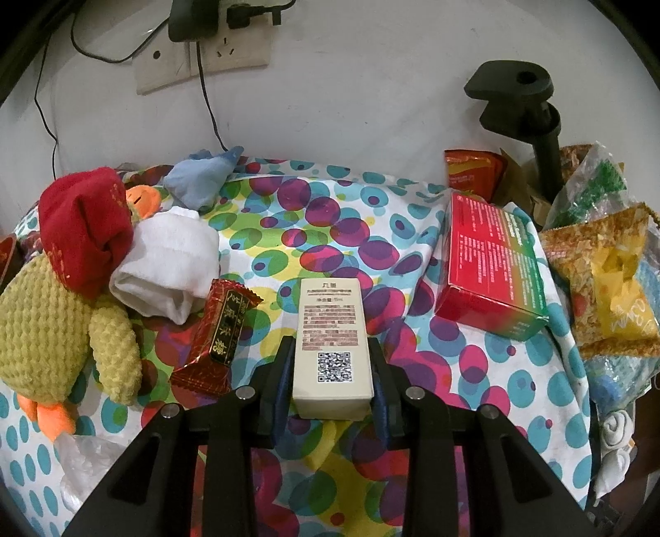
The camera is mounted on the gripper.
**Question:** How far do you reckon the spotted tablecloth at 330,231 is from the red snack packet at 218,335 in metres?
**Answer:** 0.116 m

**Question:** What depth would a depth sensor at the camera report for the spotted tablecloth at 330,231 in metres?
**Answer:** 0.192 m

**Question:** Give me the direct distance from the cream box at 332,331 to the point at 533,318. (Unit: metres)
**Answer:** 0.121 m

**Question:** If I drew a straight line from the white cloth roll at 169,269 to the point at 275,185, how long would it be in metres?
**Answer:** 0.121 m

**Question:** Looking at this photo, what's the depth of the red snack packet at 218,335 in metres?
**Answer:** 0.110 m

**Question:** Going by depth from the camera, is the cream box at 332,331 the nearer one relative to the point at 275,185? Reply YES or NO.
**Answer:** YES

